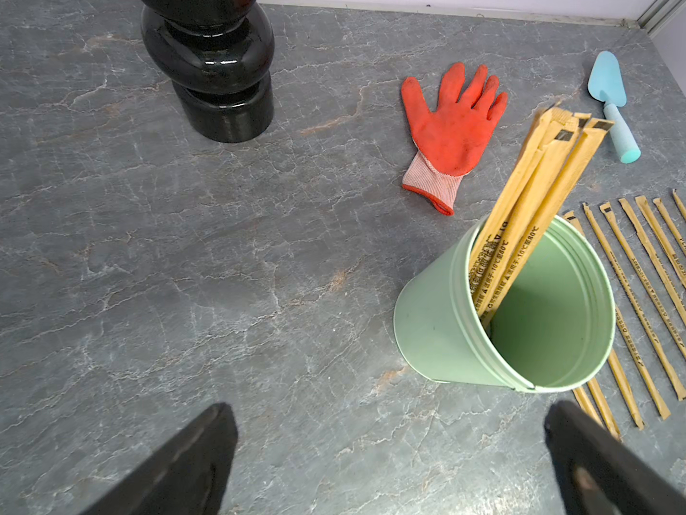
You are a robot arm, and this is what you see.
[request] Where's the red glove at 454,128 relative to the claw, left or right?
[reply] Right
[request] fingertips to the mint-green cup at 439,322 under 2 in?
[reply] No
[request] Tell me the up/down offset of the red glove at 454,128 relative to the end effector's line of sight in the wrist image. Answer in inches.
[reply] 0.7 in up
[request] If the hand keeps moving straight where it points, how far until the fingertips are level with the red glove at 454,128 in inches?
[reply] Approx. 14.4 in
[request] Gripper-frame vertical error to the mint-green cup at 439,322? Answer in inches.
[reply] 2.3 in down
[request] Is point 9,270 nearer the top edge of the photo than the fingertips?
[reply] Yes
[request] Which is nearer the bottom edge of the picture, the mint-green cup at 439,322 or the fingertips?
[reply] The fingertips
